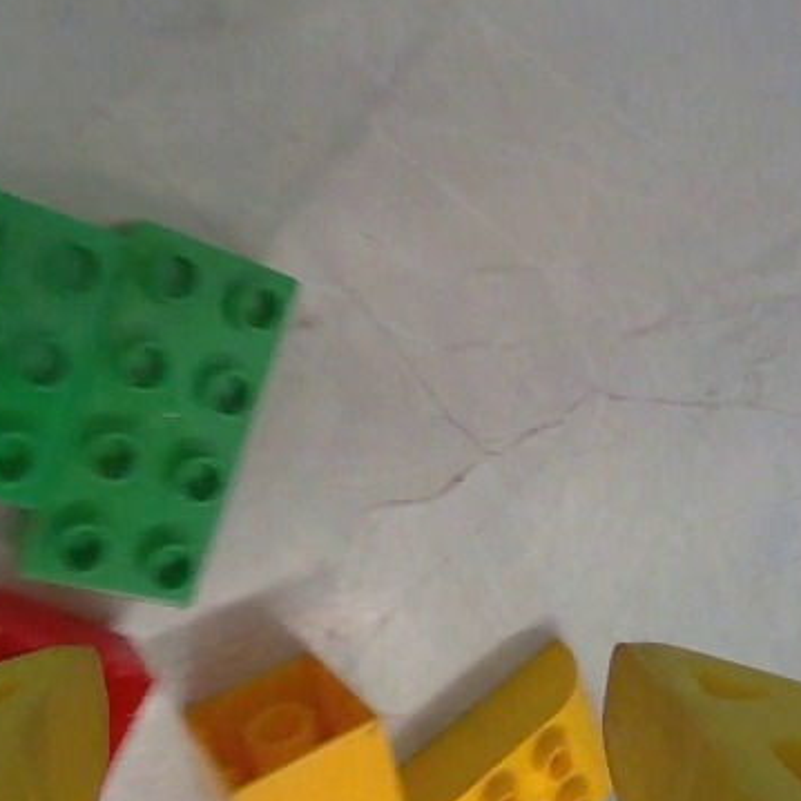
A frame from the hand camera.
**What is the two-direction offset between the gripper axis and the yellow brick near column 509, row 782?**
36 mm right, then 100 mm down

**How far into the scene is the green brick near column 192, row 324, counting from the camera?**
153 mm

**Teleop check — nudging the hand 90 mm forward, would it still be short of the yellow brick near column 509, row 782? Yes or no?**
No

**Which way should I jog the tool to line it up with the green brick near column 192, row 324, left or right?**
Left

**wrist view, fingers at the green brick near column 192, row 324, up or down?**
Up

